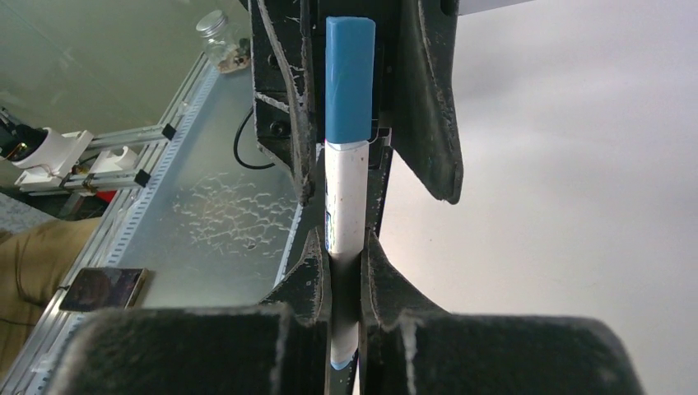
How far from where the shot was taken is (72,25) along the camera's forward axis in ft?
4.559

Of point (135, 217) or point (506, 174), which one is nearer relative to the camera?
point (506, 174)

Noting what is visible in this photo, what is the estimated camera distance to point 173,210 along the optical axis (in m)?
0.632

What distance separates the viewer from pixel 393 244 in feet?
1.451

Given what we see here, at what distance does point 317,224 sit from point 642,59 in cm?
48.1

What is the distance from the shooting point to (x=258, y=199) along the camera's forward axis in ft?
1.863

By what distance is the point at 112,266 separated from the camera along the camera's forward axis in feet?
1.998

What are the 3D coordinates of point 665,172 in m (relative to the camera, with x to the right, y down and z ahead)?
(0.334, -0.027, 0.373)

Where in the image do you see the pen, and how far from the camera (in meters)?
(346,197), 0.098 meters

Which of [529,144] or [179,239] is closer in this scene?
[529,144]

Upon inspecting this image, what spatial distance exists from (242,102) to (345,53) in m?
0.719

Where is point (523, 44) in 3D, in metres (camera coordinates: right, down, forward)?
(0.268, -0.238, 0.548)

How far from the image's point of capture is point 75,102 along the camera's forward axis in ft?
5.339

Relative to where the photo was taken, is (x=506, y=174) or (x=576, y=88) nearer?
(x=506, y=174)

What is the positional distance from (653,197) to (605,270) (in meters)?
0.099

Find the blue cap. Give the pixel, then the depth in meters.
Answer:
[349, 78], 0.084 meters

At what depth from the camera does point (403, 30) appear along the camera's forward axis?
153 millimetres

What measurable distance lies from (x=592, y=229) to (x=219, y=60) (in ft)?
2.636

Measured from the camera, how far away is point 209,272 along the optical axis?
0.521m
